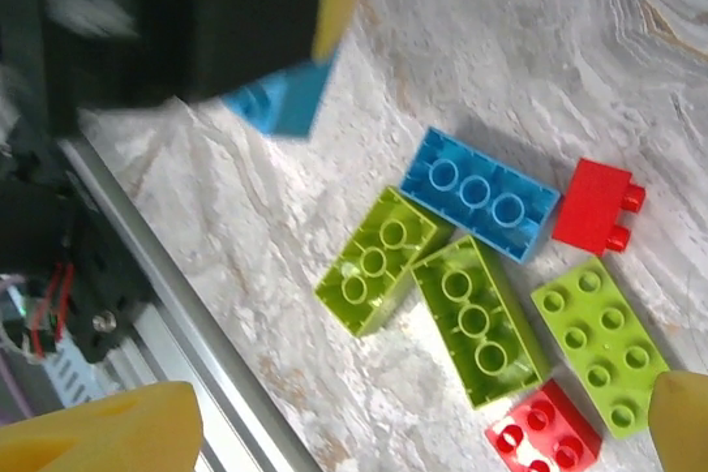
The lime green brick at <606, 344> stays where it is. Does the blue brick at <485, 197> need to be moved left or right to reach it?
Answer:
right
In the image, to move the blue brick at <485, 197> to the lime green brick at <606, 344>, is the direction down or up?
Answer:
down
